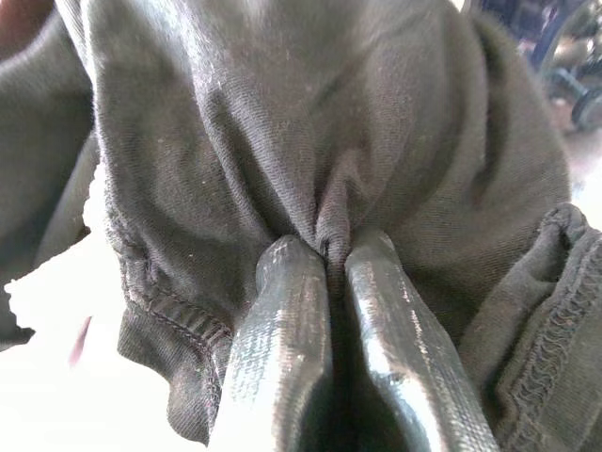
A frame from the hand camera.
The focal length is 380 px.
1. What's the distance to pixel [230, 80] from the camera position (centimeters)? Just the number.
8.9
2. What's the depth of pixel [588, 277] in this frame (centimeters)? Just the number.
8.2
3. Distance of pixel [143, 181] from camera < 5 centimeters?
no
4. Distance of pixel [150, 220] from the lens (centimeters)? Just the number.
9.8
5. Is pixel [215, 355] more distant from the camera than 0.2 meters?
no
